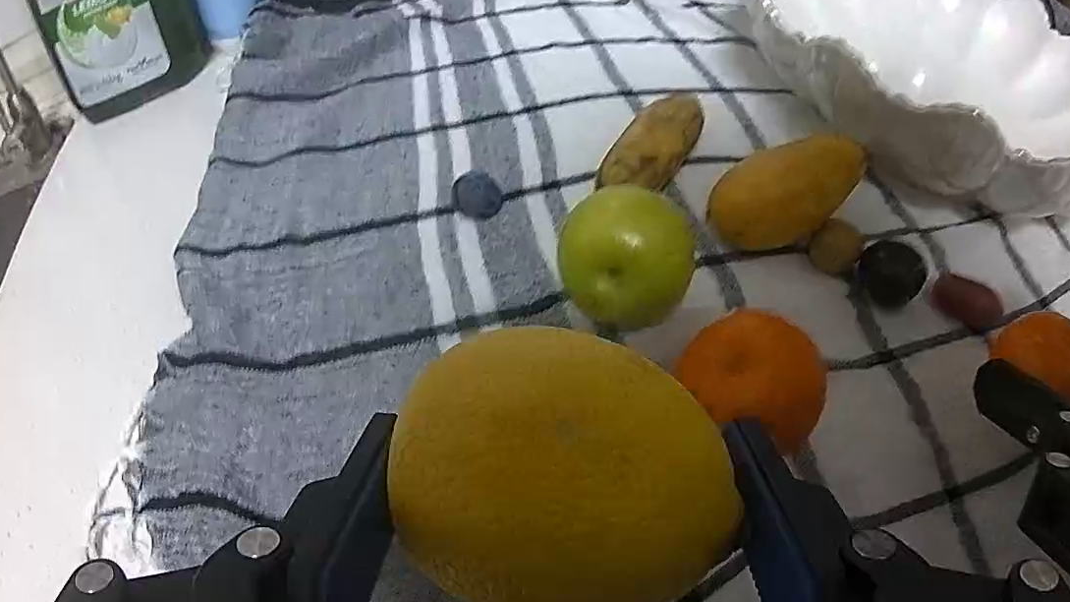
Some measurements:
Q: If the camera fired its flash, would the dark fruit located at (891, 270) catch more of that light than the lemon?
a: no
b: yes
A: a
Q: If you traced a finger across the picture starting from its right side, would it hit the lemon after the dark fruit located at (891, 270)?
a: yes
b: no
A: a
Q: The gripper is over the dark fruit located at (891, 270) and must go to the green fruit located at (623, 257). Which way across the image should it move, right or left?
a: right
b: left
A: b
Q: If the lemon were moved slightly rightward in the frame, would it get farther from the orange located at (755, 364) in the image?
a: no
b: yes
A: a
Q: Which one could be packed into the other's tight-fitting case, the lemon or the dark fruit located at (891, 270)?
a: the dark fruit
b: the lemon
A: a
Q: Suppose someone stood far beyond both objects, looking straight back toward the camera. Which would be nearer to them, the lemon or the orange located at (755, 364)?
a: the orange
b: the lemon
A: a
